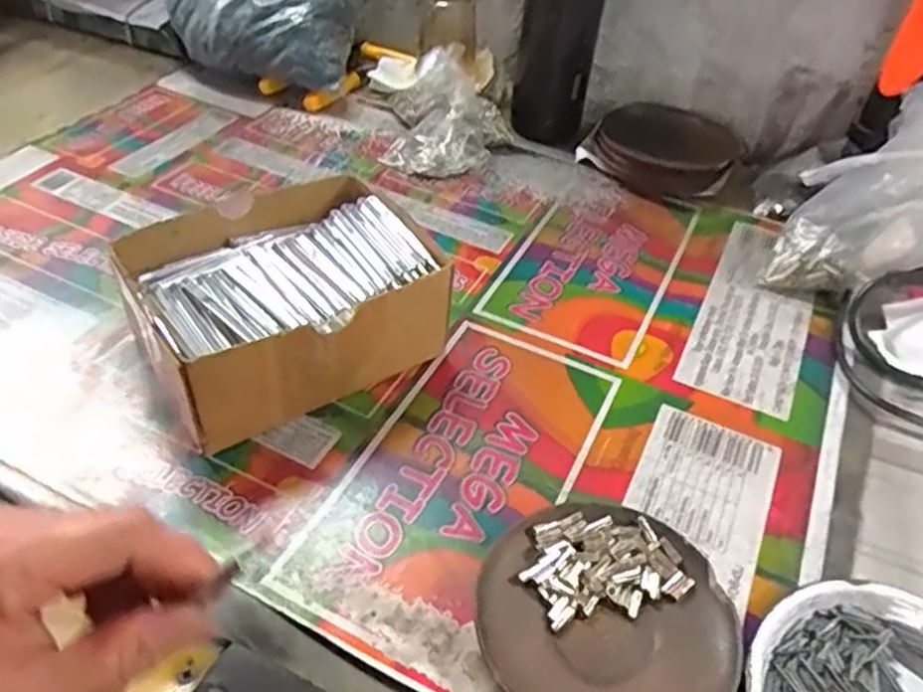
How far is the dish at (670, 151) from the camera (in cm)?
64.0
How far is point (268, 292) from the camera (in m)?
0.40
